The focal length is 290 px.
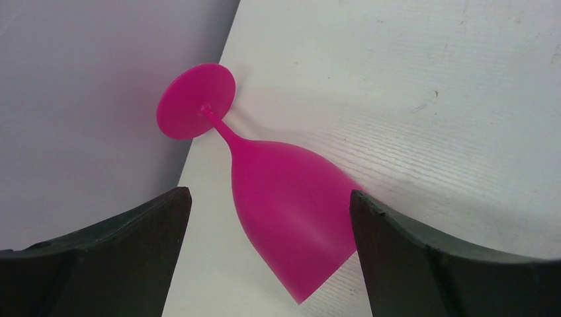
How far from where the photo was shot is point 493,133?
0.635ft

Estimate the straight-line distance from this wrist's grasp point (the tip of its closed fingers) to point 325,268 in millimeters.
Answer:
48

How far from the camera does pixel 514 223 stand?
0.606ft

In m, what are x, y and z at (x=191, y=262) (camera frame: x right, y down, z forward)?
(-0.083, 0.096, 0.272)

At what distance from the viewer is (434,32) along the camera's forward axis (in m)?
0.212

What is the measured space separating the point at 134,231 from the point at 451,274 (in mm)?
90

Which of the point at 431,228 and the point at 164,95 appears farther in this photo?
the point at 164,95

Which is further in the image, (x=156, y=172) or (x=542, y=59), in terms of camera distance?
(x=156, y=172)

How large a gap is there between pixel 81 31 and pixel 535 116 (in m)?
0.300

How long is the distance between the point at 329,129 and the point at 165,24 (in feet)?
0.524

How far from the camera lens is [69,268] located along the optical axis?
65mm

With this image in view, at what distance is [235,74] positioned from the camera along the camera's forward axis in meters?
0.272

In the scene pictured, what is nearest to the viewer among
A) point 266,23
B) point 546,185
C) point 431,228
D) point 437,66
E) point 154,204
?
point 431,228

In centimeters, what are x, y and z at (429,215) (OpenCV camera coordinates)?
(10.8, 3.8, 20.3)

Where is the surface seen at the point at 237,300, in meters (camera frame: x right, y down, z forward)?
(-0.036, 0.122, 0.251)

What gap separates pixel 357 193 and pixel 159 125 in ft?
0.517

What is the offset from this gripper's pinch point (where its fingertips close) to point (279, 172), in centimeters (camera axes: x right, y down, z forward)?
(0.6, -1.1, 2.3)

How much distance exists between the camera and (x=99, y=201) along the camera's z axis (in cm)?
23.2

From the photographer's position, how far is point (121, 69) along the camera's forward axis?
0.695 ft

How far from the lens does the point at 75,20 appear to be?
0.176 metres

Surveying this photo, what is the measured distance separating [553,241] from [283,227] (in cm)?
17.0

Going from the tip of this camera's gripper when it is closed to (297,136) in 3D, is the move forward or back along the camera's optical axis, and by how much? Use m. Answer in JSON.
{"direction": "forward", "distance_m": 0.095}

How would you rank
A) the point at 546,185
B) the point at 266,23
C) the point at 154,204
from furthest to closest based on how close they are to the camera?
the point at 266,23 > the point at 546,185 > the point at 154,204

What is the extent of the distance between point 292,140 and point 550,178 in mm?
177

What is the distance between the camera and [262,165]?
180 mm

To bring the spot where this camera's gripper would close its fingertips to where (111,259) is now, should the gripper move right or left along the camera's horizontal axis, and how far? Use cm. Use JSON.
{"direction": "left", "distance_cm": 4.2}

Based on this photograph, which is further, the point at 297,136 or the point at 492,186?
the point at 297,136
